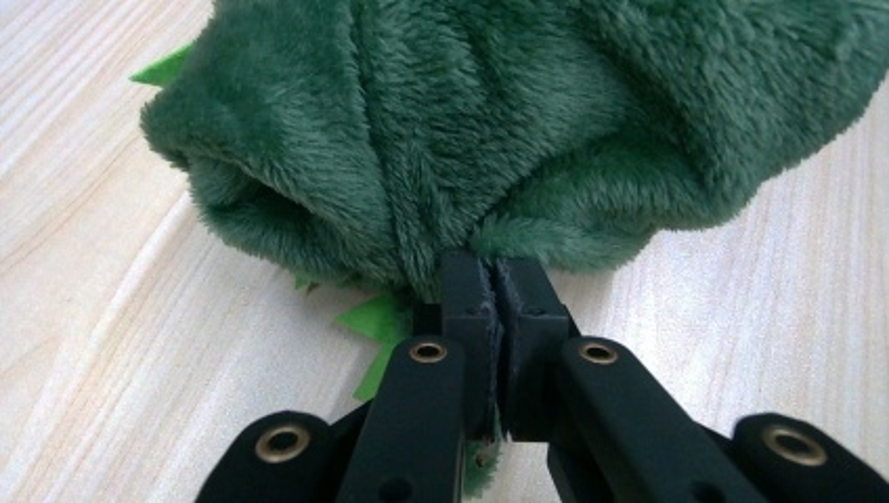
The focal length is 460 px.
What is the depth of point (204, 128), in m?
0.07
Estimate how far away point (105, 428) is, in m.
0.12
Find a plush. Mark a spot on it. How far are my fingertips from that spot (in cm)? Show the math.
Where the fingertips would meet: pixel (483, 281), depth ≈ 11.4 cm
Plush: pixel (525, 126), depth ≈ 7.5 cm
Ahead = object depth − fingertip depth = 7.5 − 11.4 = -3.9 cm
Right of the fingertips ≈ 0.4 cm
Down from the fingertips ≈ -2.8 cm
Distance = √(ahead² + right² + down²) = √((-3.9)² + 0.4² + (-2.8)²) = 4.8 cm
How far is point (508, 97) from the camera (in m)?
0.07
